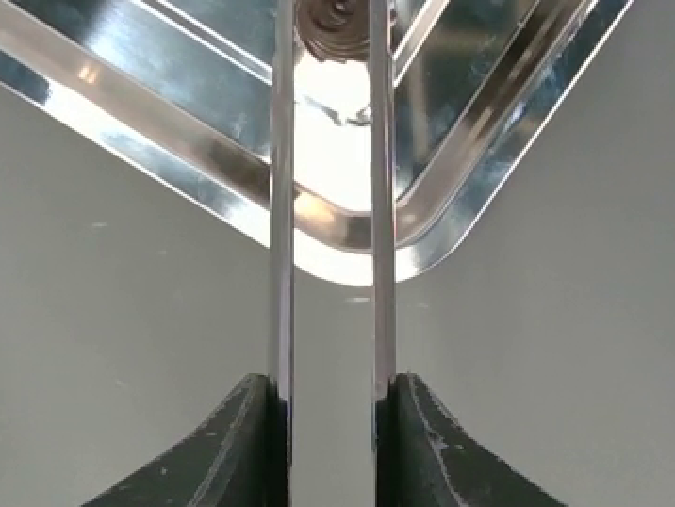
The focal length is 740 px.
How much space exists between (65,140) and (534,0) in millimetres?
147

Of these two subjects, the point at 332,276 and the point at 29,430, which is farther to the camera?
the point at 29,430

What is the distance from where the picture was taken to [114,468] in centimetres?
27.5

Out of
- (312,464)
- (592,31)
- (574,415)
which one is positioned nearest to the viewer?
(592,31)

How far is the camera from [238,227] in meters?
0.226

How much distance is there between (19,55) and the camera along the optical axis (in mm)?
224

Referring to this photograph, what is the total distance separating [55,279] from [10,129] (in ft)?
0.169

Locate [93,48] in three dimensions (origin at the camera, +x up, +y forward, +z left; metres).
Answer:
(0.061, 0.224, 0.073)

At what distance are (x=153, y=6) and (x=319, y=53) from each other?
54mm

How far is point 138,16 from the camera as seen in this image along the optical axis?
0.219 metres

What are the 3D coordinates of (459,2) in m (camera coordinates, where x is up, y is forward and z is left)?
(0.069, 0.205, -0.034)

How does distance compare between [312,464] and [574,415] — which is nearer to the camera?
[574,415]

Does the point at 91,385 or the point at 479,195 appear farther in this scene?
the point at 91,385

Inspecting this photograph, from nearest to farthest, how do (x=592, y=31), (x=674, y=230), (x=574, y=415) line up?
(x=592, y=31)
(x=674, y=230)
(x=574, y=415)

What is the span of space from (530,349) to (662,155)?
0.233 ft

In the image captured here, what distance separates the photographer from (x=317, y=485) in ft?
0.866

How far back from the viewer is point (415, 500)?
0.096 metres

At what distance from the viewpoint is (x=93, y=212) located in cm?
24.3

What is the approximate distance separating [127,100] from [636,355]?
17.6 cm

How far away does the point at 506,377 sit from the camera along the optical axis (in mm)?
239

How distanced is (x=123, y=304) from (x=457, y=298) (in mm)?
112

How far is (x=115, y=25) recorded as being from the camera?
22.1 centimetres

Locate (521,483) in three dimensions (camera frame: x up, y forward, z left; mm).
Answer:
(-29, 90, -23)
